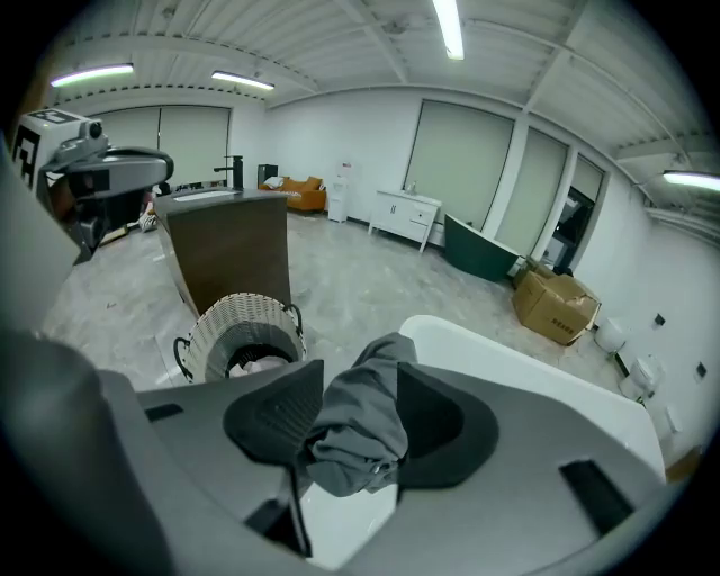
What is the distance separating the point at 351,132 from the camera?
264.4 cm

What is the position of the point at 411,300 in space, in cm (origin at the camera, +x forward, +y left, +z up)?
(143.0, -45.4, -16.6)

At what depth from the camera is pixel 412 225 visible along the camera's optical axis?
2.464 meters

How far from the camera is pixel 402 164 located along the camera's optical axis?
2.571 metres

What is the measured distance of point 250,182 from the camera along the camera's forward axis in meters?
3.862

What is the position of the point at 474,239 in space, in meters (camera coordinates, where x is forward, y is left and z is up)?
(1.941, -1.511, 0.561)

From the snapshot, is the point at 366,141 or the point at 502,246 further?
the point at 366,141

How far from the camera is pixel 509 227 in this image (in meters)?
2.191

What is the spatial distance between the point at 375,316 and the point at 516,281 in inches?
97.53

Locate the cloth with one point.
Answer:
(354, 433)

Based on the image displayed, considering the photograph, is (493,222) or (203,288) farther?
(493,222)

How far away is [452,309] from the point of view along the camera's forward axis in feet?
4.637

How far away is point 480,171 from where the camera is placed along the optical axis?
208.3 cm

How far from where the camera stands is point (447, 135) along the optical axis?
6.778ft

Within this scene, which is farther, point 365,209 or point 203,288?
point 365,209

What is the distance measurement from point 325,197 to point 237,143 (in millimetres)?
2894

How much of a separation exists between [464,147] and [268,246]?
3192mm

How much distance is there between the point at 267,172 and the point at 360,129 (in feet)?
8.740
